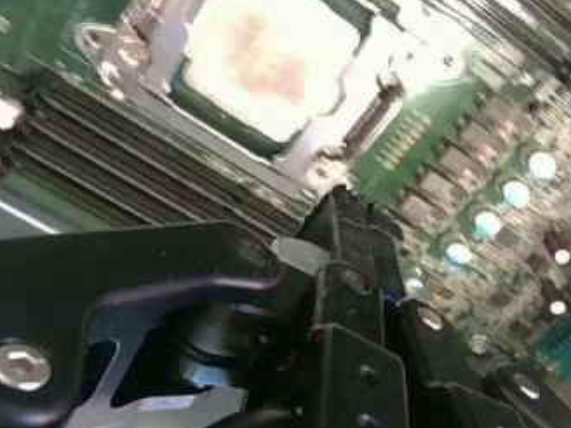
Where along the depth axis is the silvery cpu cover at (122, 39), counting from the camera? 21.1 cm
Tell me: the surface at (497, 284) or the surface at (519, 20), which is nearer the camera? the surface at (519, 20)
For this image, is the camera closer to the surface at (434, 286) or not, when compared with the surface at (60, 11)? no
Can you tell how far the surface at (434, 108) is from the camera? 22.3 cm
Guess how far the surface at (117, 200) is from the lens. 24.0 cm
